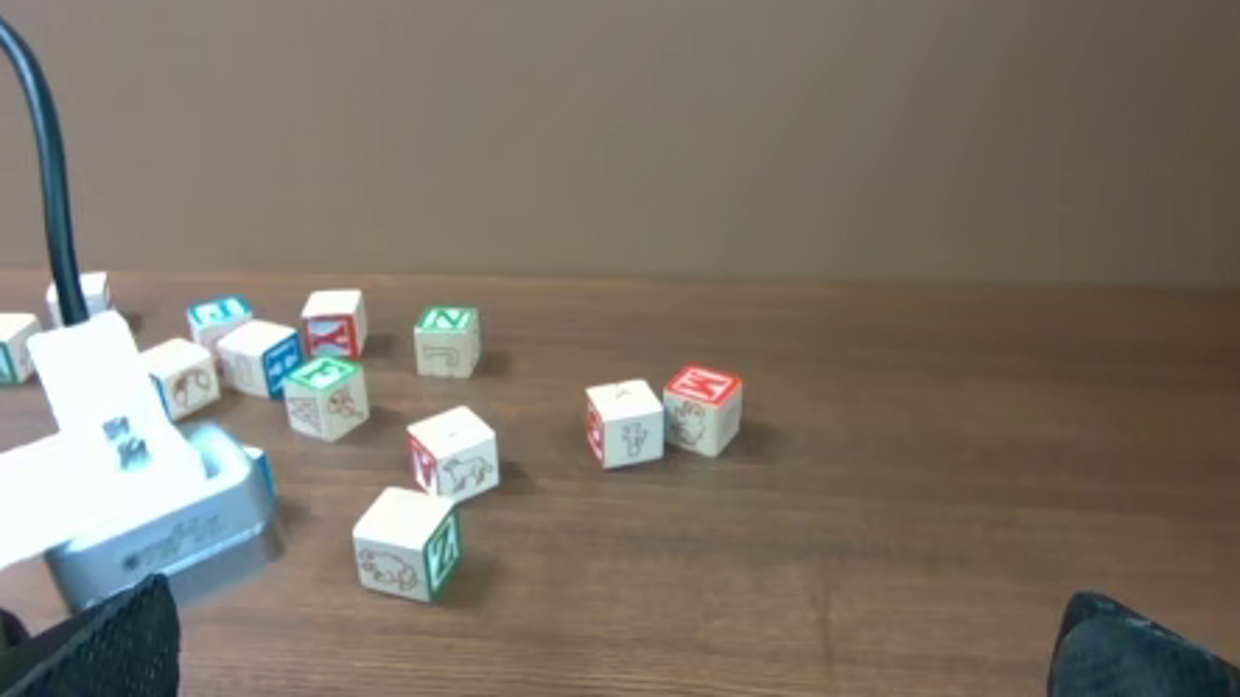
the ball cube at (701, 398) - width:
0.04 metres
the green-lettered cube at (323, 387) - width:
0.04 metres
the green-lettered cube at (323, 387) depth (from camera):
0.44 metres
